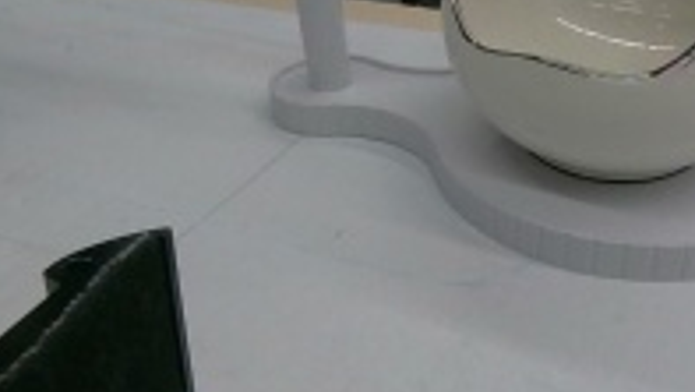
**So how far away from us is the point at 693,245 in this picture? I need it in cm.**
24.2cm

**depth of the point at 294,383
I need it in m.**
0.233m

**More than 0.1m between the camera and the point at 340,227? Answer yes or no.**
yes

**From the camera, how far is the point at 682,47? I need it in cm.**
29.8cm

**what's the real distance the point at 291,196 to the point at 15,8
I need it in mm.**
327mm

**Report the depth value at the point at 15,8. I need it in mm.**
550mm

